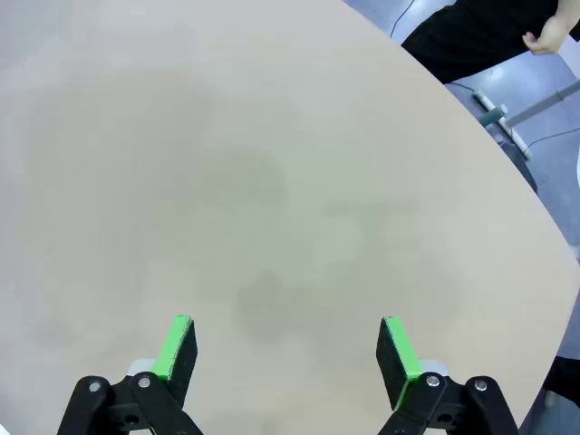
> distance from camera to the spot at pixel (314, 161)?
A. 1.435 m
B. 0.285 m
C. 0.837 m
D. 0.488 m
B. 0.285 m
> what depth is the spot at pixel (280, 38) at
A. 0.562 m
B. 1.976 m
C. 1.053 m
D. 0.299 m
D. 0.299 m
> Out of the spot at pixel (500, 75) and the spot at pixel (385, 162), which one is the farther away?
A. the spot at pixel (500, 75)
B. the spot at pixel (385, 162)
A. the spot at pixel (500, 75)
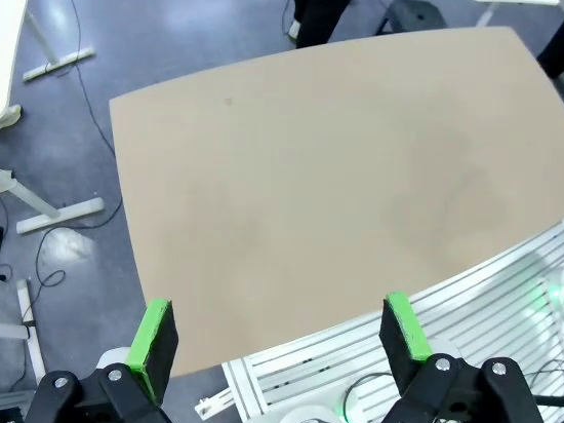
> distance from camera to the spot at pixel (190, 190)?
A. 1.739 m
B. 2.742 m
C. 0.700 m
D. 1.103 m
C. 0.700 m
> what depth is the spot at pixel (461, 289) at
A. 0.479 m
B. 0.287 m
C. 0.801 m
C. 0.801 m
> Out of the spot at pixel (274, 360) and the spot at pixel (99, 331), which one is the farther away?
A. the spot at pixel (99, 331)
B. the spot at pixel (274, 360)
A. the spot at pixel (99, 331)
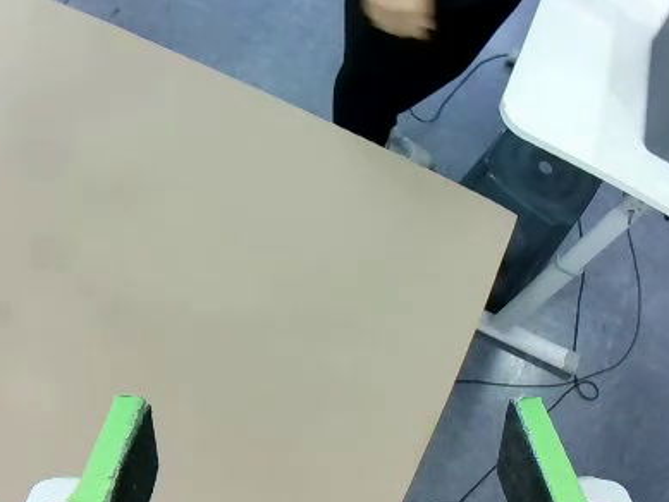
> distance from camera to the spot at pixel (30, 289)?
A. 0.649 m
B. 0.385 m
A. 0.649 m
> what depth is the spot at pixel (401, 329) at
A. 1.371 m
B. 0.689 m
B. 0.689 m
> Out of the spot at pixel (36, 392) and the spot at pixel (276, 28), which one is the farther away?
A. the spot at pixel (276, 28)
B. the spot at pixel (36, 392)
A. the spot at pixel (276, 28)
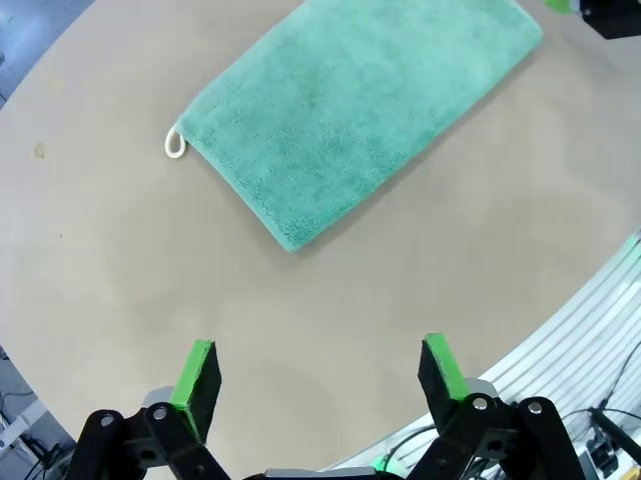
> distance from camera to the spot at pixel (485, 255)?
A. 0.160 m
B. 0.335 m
B. 0.335 m
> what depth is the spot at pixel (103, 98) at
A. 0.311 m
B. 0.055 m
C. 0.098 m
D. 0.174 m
A. 0.311 m
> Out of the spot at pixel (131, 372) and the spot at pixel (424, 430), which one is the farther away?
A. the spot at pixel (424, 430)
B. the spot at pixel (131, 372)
A. the spot at pixel (424, 430)
